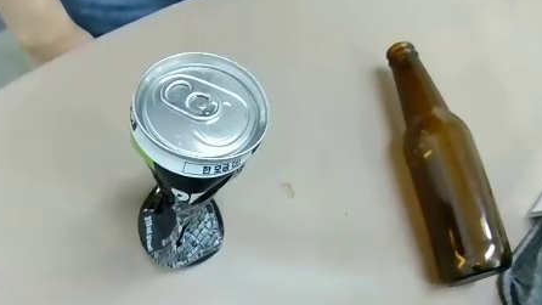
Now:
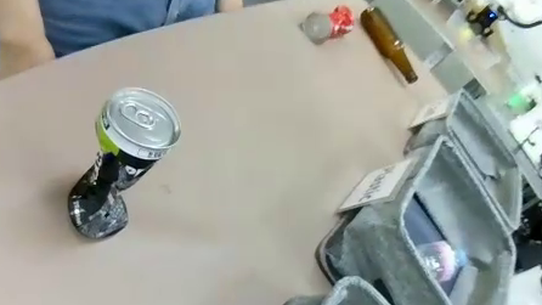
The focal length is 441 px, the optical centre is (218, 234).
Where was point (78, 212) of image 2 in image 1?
[150, 232]
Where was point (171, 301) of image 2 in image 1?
out of view
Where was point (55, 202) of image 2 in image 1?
[125, 216]
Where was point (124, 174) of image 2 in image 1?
[176, 198]
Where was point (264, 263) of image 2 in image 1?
[424, 297]
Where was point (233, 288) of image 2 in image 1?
out of view
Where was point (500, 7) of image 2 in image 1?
out of view
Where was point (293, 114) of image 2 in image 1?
[471, 75]
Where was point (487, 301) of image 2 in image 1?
out of view
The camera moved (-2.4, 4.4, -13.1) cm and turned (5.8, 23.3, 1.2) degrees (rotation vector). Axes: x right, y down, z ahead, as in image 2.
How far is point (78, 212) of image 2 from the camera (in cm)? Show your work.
Same point in image 1: (150, 232)
Lens distortion: small
Without the rotation = (150, 232) rotated by (-5.8, -23.3, -1.2) degrees = (-59, 285)
Shift in x = -59 - 78 = -137 px
Pixels from centre = -59 - 218 = -277 px
Depth = (focal length · move right - pixels from centre · move ahead) / shift = (441 · (-2.4) - (-277) · (-13.1)) / (-137) = (-1058.4 - 3628.7) / (-137) = -4687.1 / (-137) = 34.2 cm
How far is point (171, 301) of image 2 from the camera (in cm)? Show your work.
Same point in image 1: out of view, so can't triangulate
Depth ≈ 37.9 cm
